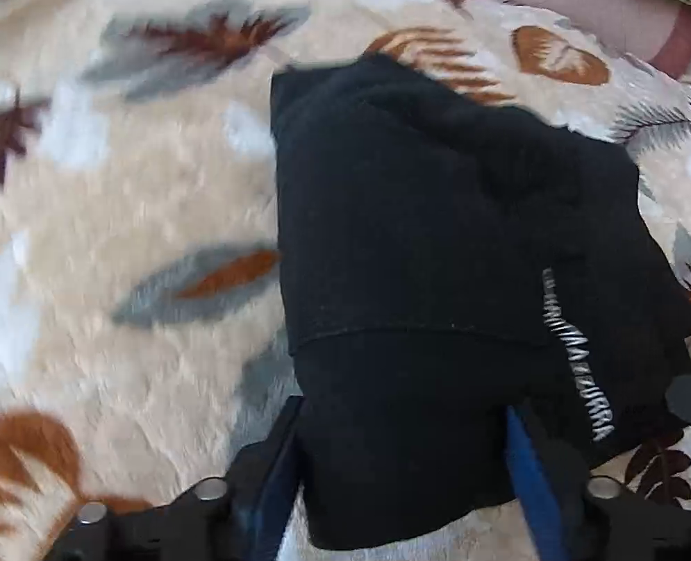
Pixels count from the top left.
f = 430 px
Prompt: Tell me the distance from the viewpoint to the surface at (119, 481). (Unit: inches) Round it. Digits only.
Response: 5

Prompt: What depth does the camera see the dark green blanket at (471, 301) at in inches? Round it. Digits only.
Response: no dark green blanket in this image

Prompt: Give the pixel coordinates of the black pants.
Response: (442, 257)

